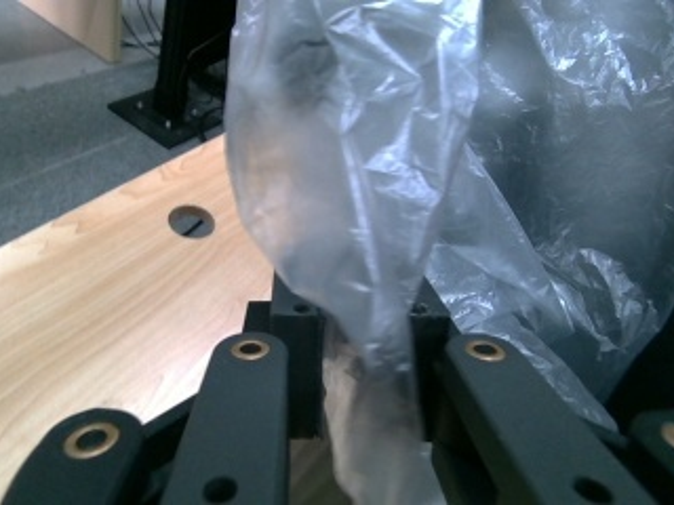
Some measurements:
Of the bag at pixel (x=380, y=348) and the surface at (x=489, y=440), the one with the larger depth is the bag at pixel (x=380, y=348).
Of the surface at (x=430, y=62) and the surface at (x=194, y=97), the one with the larger depth is the surface at (x=194, y=97).
Of the surface at (x=49, y=396) and the surface at (x=378, y=55), the one with the larger depth is the surface at (x=49, y=396).
The estimated distance from the bag at pixel (x=380, y=348) to the surface at (x=76, y=53) is 2125 mm.
The surface at (x=430, y=62) lies at a distance from the surface at (x=194, y=97) of about 1849 mm.
